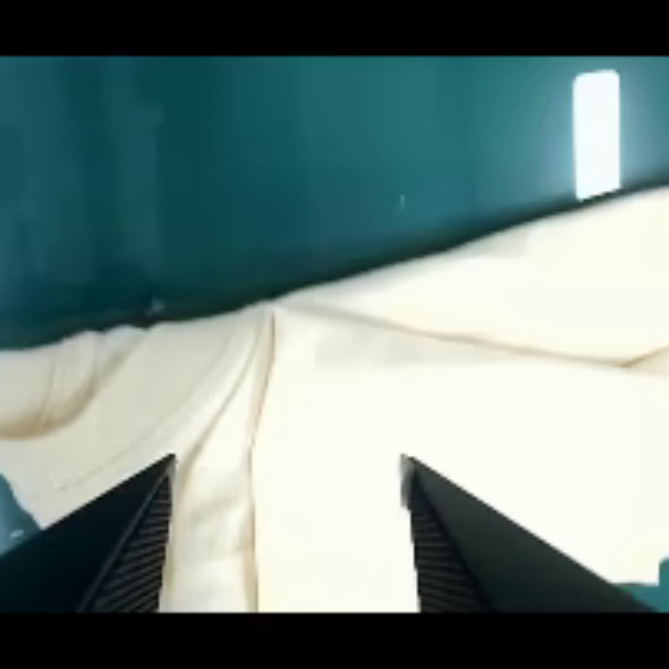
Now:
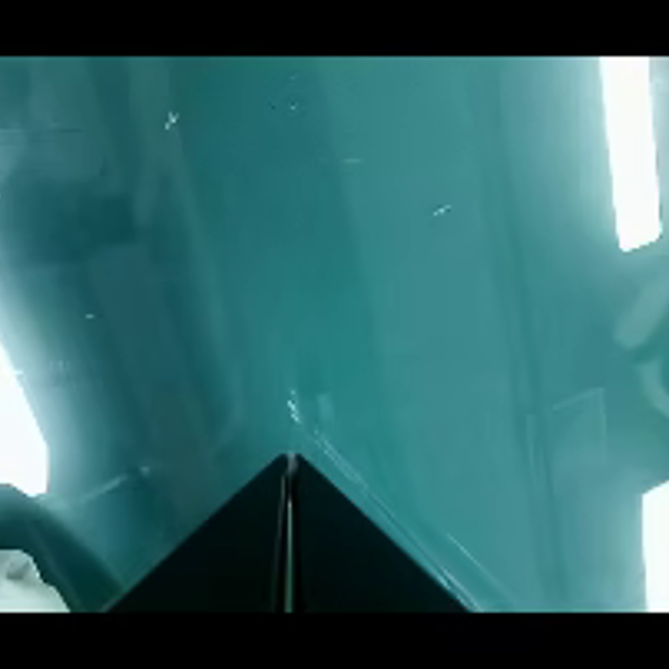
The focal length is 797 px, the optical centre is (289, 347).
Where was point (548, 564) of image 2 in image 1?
out of view
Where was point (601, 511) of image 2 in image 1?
out of view
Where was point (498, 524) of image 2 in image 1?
out of view
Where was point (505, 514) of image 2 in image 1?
out of view
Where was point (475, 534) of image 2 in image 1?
out of view
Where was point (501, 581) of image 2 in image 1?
out of view
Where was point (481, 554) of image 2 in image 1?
out of view
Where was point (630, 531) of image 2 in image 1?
out of view
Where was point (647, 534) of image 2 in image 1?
out of view
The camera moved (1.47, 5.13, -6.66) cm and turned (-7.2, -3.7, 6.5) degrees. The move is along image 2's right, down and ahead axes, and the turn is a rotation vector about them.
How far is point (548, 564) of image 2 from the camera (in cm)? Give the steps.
In image 1: out of view, so can't triangulate
Depth by eye ≈ 48.0 cm
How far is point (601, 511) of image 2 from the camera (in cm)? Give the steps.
In image 1: out of view, so can't triangulate
Depth by eye ≈ 48.0 cm
